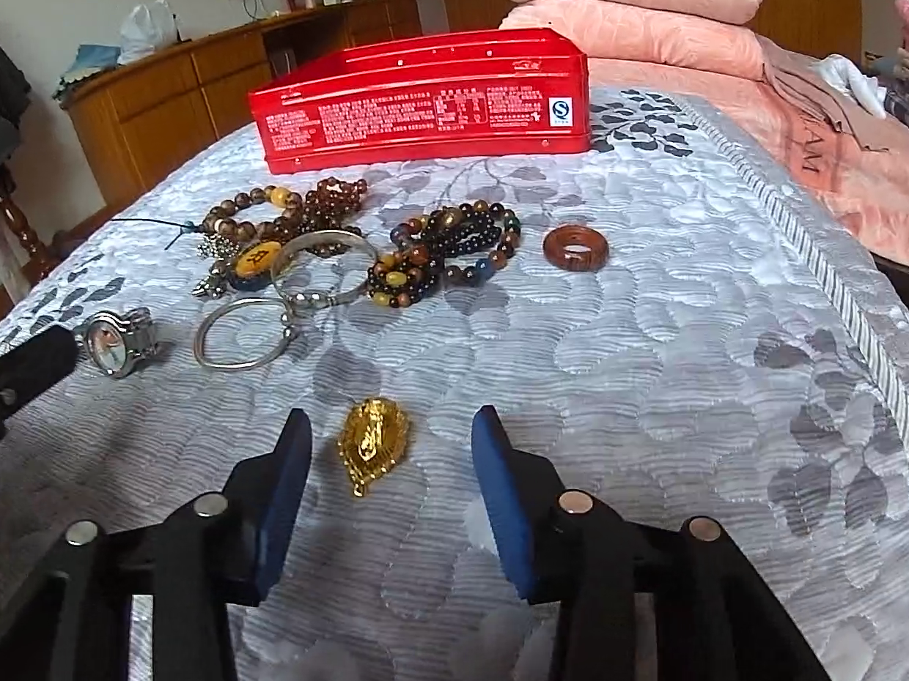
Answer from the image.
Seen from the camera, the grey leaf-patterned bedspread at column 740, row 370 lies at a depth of 12 cm.
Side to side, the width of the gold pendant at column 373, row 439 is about 2 cm.
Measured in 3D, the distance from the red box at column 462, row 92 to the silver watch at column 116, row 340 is 25 cm.
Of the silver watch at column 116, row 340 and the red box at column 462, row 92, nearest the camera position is the silver watch.
